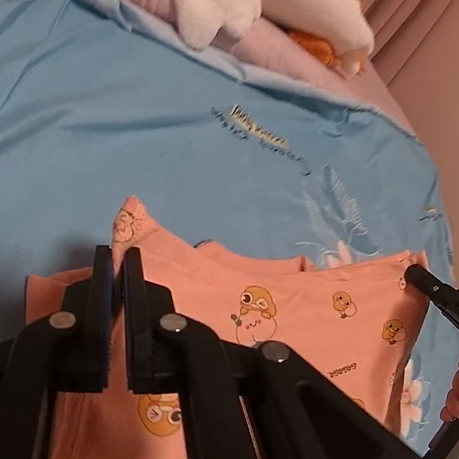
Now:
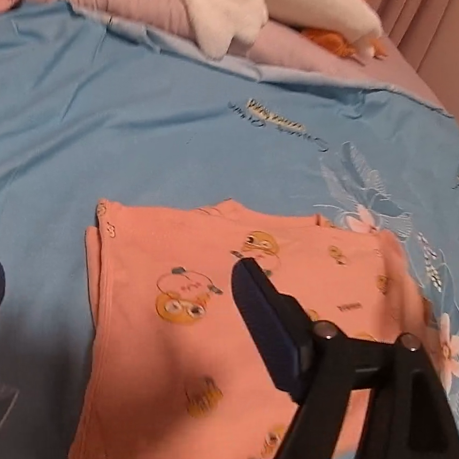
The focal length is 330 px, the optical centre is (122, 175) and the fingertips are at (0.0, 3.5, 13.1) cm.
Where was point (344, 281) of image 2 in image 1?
[339, 340]
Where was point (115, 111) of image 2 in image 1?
[71, 107]
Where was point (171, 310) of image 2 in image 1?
[152, 417]
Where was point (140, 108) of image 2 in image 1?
[103, 105]
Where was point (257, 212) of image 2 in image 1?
[242, 256]
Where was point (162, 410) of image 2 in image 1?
out of view
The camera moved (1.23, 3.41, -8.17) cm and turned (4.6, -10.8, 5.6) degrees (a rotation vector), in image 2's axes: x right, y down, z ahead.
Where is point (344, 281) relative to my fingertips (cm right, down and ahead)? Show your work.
Same point in image 1: (339, 340)
Lens distortion: too large to triangulate
Estimated depth ≈ 25.1 cm
Right of the camera ≈ 21.3 cm
Down from the camera ≈ 10.2 cm
Offset = (right, down, depth) - fingertips = (21.3, 10.2, 25.1) - (0.0, 3.5, 13.1) = (21.3, 6.7, 12.0) cm
Is that point where the fingertips would close? no
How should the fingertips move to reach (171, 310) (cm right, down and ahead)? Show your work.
Same point in image 1: (152, 417)
Lens distortion: too large to triangulate
Estimated depth ≈ 20.2 cm
Right of the camera ≈ 3.3 cm
Down from the camera ≈ 8.9 cm
Offset = (right, down, depth) - fingertips = (3.3, 8.9, 20.2) - (0.0, 3.5, 13.1) = (3.3, 5.4, 7.1) cm
Is that point where the fingertips would close? no
